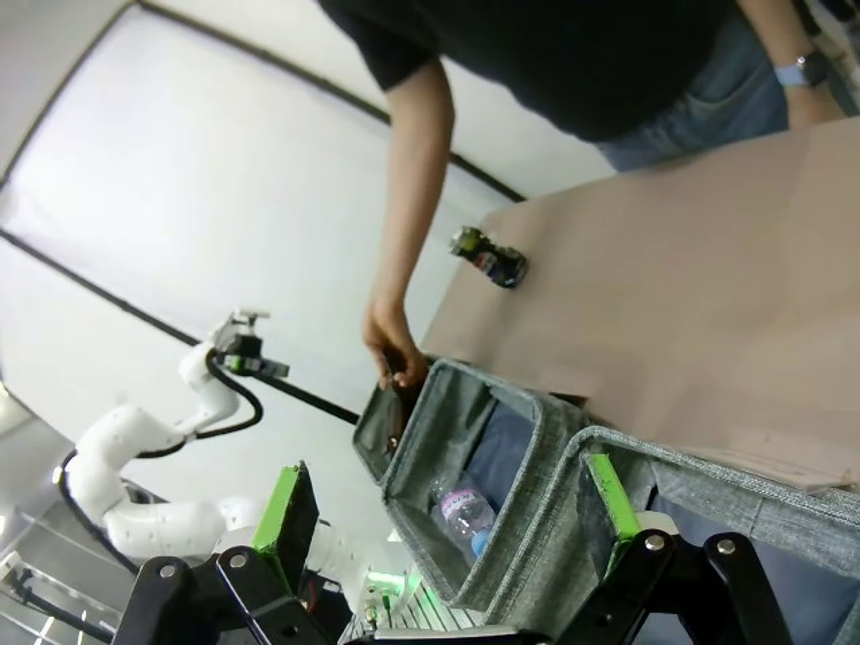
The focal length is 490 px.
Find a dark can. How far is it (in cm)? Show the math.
Position in the image: (503, 265)
Opposite edges: (454, 236), (522, 277)
Span in the image = √((522 − 454)² + (277 − 236)²) = 79 px
True span ≈ 13.3 cm
Distance = focal length × true span ÷ span in the image = 490 × 13.3 ÷ 79 = 82.5 cm
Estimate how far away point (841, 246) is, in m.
0.284
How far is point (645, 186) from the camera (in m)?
0.585
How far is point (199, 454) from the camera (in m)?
1.530
